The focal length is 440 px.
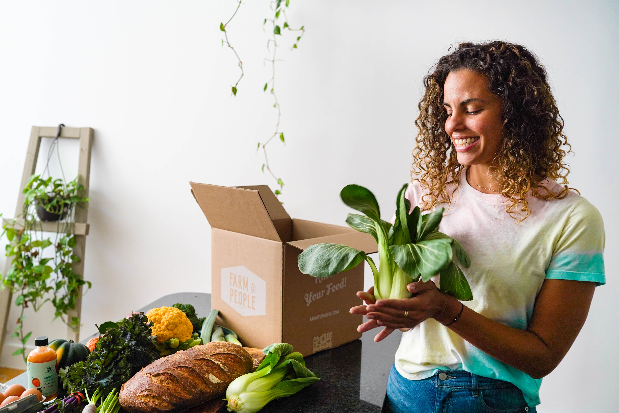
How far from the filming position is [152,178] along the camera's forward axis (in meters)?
2.56

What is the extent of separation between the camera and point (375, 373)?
3.87 ft

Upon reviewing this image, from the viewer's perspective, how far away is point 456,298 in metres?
0.92

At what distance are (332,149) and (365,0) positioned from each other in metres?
0.73

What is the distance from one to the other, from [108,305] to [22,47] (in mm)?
1648

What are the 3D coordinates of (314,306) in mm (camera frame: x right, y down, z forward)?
(14, 277, 1214)

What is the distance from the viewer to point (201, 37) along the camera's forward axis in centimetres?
240

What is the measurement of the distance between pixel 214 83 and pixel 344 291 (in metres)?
1.59

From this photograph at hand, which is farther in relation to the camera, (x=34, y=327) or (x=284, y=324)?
(x=34, y=327)

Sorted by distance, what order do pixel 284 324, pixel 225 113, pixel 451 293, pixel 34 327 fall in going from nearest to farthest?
1. pixel 451 293
2. pixel 284 324
3. pixel 225 113
4. pixel 34 327

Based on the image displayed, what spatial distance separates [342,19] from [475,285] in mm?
1636

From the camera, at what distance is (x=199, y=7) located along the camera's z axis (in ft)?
7.80

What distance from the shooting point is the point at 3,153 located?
2.80m

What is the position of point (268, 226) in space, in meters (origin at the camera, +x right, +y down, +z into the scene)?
(-0.11, 0.05, 1.12)

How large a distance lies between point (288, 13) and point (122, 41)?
100 centimetres

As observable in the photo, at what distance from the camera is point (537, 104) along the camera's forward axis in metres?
0.97

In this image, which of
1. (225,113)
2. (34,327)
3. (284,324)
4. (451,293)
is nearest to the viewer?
(451,293)

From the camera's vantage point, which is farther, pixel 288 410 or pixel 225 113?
pixel 225 113

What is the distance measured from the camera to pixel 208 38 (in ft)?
7.84

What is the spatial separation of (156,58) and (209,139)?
0.55 meters

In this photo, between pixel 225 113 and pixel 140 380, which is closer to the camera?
pixel 140 380

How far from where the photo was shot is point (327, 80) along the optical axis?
2246 mm

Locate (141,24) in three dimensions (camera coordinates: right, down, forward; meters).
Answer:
(-0.95, -1.02, 2.47)
